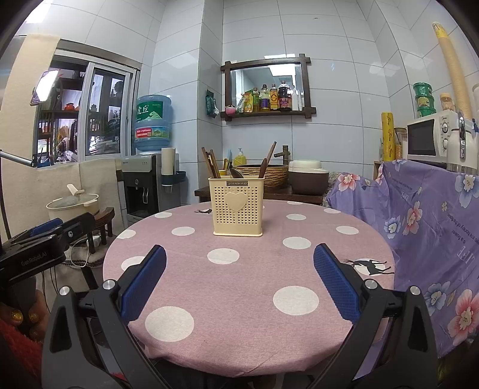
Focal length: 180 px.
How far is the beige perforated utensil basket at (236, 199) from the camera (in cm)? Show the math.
Real size ≈ 13.0 cm
Edge pixels: (211, 205), (262, 206)
Size in the image = √((262 - 211)² + (206 - 205)²) = 51 px
Depth = focal length · real size / size in the image = 180 · 13.0 / 51 = 45.9 cm
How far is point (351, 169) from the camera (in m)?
1.247
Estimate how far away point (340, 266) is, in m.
0.081
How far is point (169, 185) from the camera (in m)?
1.073
